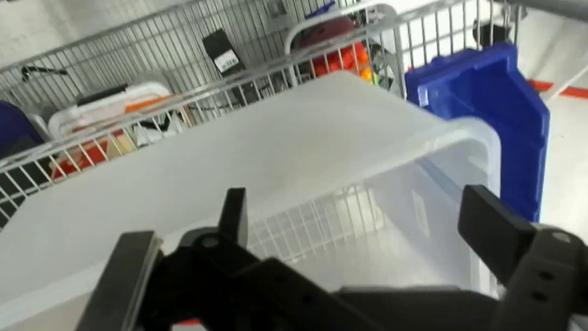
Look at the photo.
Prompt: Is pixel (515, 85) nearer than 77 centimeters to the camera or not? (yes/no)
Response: Yes

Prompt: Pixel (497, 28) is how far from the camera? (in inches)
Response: 23.0 inches

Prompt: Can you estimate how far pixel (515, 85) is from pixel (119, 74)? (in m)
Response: 1.068 meters

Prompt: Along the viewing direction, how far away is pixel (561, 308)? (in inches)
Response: 3.3 inches

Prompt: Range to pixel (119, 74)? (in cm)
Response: 118.1 centimeters

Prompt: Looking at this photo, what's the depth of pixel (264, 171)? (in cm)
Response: 37.3 centimeters

